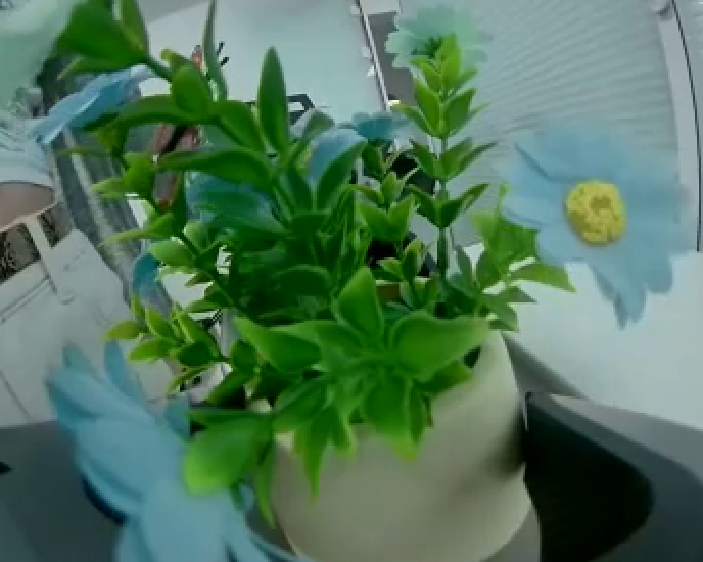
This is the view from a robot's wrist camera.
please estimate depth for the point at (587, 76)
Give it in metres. 0.40 metres, roughly.
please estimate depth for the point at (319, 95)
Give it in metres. 2.04 metres, roughly.
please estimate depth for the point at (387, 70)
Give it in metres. 1.95 metres, roughly.
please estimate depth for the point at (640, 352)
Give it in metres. 0.18 metres, roughly.
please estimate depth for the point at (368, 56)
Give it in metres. 1.95 metres, roughly.
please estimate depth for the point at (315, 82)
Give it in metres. 2.01 metres, roughly.
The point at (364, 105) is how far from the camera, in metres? About 2.07 metres from the camera.
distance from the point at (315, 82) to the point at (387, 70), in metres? roughly 0.54 metres
